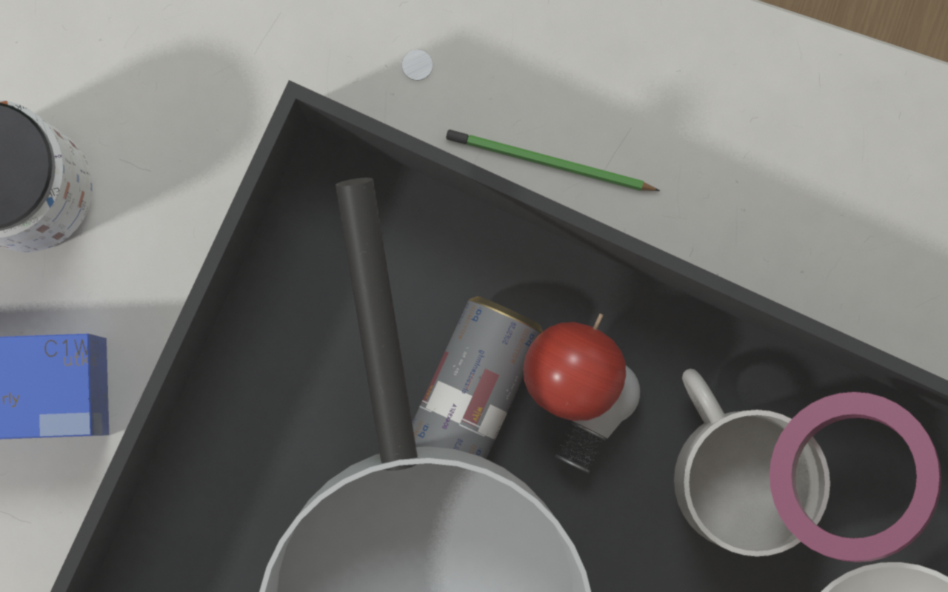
The distance from the camera to the coin at column 417, row 64 comes out to 5.4 ft.
The camera sees the spot at column 236, row 496 at a depth of 5.4 ft.
The pencil at column 549, row 160 appears at a camera distance of 5.4 ft.
The direct distance between the can at column 475, row 379 and the spot at column 875, row 364 works out to 0.8 ft.
From where the picture was taken, the spot at column 875, row 364 is about 5.0 ft away.
From the pencil at column 549, row 160 to the mug at column 740, row 476 it is 0.8 ft.
Between the coin at column 417, row 64 and the spot at column 607, row 507, the distance is 1.0 ft.
